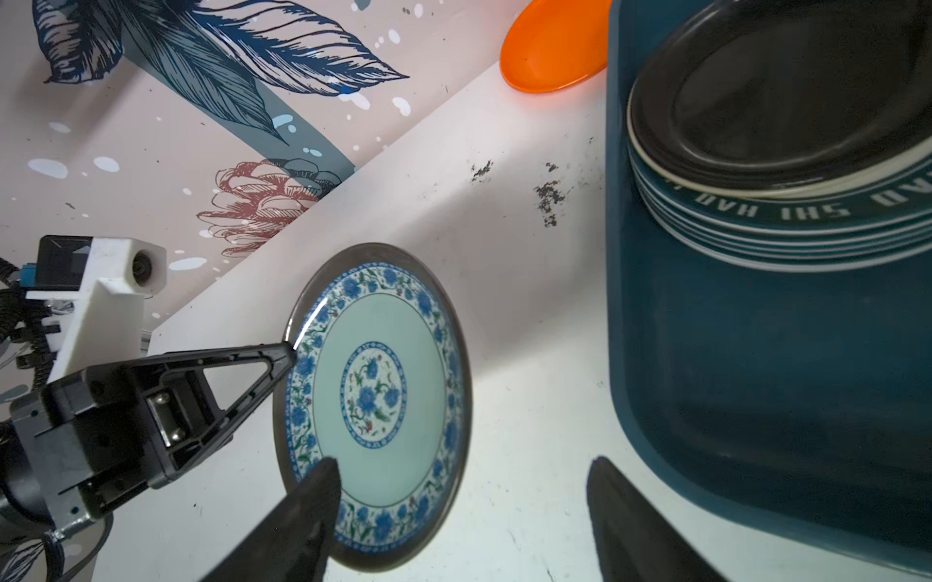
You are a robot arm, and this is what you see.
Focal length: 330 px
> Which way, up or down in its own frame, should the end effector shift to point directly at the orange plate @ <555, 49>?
It's up in the gripper's frame.
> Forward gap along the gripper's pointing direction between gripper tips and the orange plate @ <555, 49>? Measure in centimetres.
I'd say 37.0 cm.
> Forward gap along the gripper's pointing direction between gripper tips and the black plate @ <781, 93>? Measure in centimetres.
I'd say 15.2 cm.
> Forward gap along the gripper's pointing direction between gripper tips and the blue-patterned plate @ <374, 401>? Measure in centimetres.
I'd say 7.5 cm.
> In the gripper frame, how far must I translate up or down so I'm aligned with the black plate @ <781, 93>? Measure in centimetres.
Move the gripper 9.6 cm up.
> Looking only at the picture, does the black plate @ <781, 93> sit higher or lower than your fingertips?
The black plate @ <781, 93> is higher in the picture.
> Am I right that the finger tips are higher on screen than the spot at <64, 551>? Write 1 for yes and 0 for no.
1.
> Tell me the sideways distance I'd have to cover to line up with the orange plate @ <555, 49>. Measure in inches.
For the orange plate @ <555, 49>: 4.1 in right.
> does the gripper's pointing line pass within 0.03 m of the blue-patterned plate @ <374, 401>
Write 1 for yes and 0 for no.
0
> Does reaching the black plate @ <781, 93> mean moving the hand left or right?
Right, that's it.
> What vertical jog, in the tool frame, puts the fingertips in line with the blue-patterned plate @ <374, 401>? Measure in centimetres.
You'd move 4.9 cm down.
